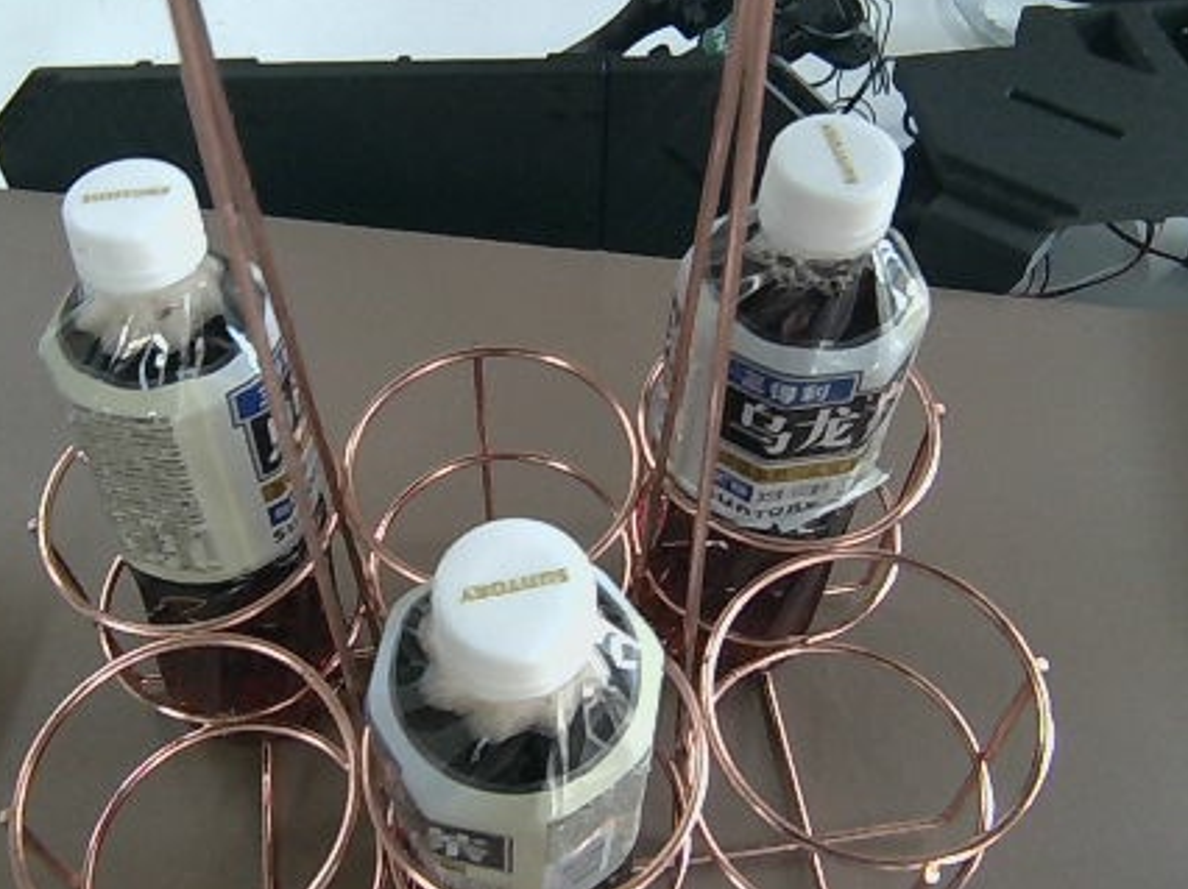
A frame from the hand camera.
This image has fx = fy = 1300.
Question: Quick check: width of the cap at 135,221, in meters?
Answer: Looks like 0.029 meters.

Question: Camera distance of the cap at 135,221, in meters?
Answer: It's about 0.292 meters away.

